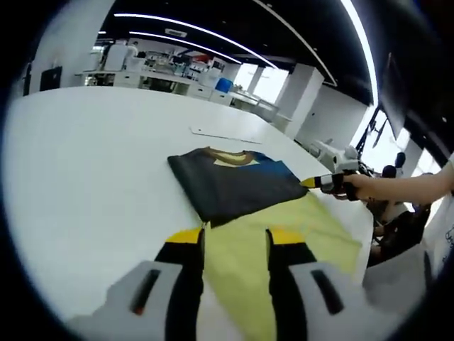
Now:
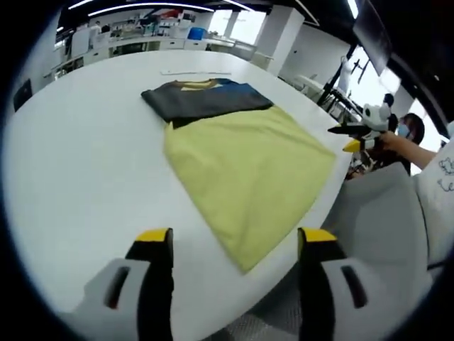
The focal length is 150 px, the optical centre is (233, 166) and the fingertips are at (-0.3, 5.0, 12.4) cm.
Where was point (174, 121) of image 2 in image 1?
[213, 220]
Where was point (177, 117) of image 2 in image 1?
[217, 215]
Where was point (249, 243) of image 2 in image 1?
out of view
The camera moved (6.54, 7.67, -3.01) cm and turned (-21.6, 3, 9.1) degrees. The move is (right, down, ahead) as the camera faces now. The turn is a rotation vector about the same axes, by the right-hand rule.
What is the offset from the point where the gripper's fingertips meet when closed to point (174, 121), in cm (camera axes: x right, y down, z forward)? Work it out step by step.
Match in image 1: (213, 220)
Lens distortion: too large to triangulate
Estimated depth ~ 24.3 cm
Right of the camera ~ -10.4 cm
Down from the camera ~ -7.9 cm
From the fingertips = (right, down, depth) - fingertips = (-10.4, -7.9, 24.3) - (-0.3, 5.0, 12.4) = (-10.1, -12.9, 11.9) cm
Would the fingertips close on that exact spot? no
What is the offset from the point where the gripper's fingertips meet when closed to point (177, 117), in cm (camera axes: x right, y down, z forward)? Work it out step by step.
Match in image 1: (217, 215)
Lens distortion: too large to triangulate
Estimated depth ~ 23.8 cm
Right of the camera ~ -9.7 cm
Down from the camera ~ -8.5 cm
From the fingertips = (right, down, depth) - fingertips = (-9.7, -8.5, 23.8) - (-0.3, 5.0, 12.4) = (-9.4, -13.5, 11.4) cm
Would the fingertips close on that exact spot? no
